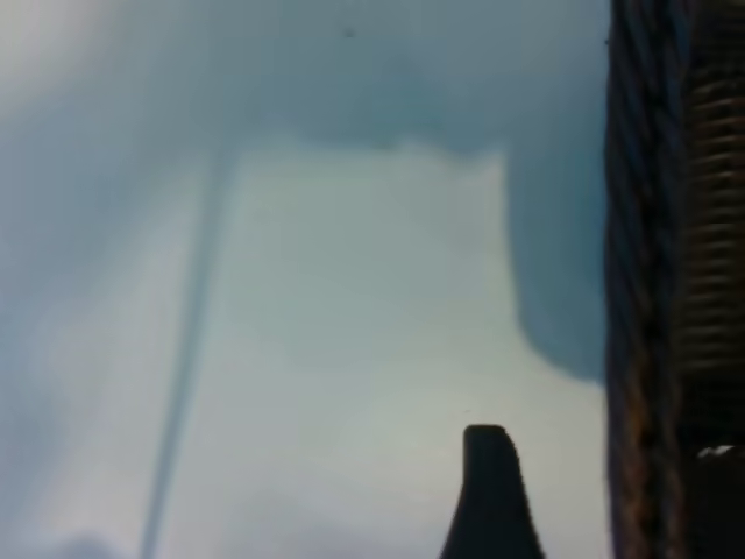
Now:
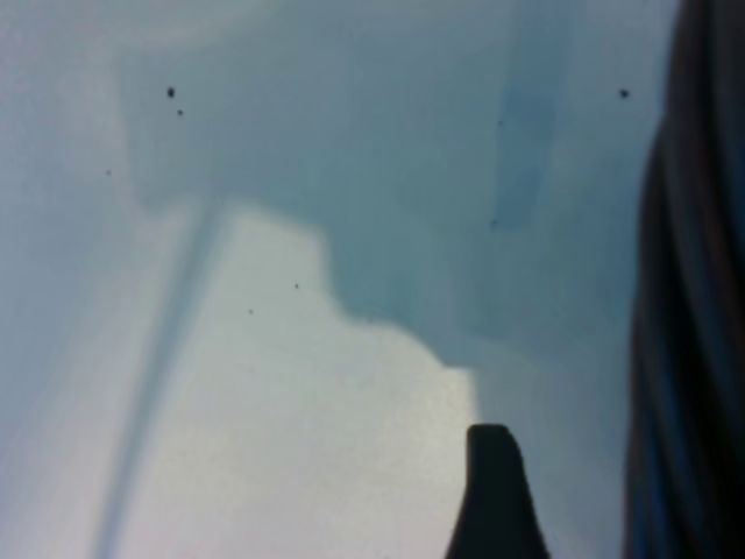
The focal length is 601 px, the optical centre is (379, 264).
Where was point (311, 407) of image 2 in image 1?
[418, 235]
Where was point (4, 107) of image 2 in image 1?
[261, 47]
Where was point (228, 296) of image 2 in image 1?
[375, 162]
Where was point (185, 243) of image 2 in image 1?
[354, 129]
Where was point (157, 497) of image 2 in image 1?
[315, 300]
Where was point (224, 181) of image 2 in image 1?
[380, 92]
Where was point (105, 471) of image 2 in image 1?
[284, 281]
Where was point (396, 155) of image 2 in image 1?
[479, 77]
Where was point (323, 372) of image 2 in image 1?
[427, 212]
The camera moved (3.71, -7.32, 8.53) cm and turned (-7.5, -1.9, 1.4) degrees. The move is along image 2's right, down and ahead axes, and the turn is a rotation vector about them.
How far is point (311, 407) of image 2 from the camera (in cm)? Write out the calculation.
Same point in image 1: (418, 235)
Lens distortion: small
Without the rotation = (418, 235) rotated by (7.5, 1.9, -1.4) degrees = (437, 154)
Parallax in y = 154 - 407 = -253 px
Pixels from centre = 154 - 264 = -110 px
Depth = (focal length * move down - pixels from centre * move ahead) / parallax = (601 * (-7.32) - (-110) * 8.53) / (-253) = (-4399.32 - (-938.3)) / (-253) = -3461.02 / (-253) = 13.7 cm
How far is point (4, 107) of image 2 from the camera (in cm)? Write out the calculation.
Same point in image 1: (261, 47)
Lens distortion: small
Without the rotation = (261, 47) rotated by (7.5, 1.9, -1.4) degrees = (269, -42)
Parallax in x = 269 - 4 = 265 px
Pixels from centre = 269 - 379 = -110 px
Depth = (focal length * move right - pixels from centre * move ahead) / parallax = (601 * 3.71 - (-110) * 8.53) / 265 = (2229.71 - (-938.3)) / 265 = 3168.01 / 265 = 12.0 cm
